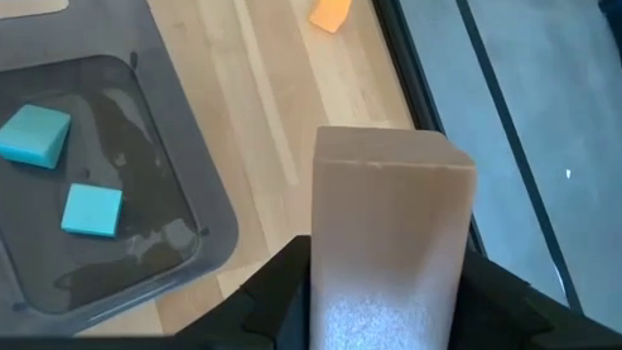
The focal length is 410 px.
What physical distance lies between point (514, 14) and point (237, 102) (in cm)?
208.0

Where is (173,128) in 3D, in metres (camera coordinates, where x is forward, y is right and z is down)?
(0.336, -0.111, -0.038)

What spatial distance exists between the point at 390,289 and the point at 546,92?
7.365ft

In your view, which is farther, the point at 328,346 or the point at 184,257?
the point at 184,257

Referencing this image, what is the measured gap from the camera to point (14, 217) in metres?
0.281

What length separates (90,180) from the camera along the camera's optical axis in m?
0.305

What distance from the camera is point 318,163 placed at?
7.2cm

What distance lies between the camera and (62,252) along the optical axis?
0.940ft

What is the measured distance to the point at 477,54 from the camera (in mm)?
1817

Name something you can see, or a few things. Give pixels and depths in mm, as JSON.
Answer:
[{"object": "tan block", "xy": [390, 223], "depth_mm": 74}]

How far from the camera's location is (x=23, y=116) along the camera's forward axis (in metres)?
0.279

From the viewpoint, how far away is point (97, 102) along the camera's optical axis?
1.053 feet

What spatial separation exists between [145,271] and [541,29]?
2.335m

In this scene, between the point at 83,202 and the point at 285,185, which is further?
the point at 285,185

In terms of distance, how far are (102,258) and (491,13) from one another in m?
2.085

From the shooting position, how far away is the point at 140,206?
31.4cm

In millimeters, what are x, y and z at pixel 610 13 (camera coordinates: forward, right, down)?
(2346, 1752, -946)

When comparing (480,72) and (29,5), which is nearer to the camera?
(29,5)
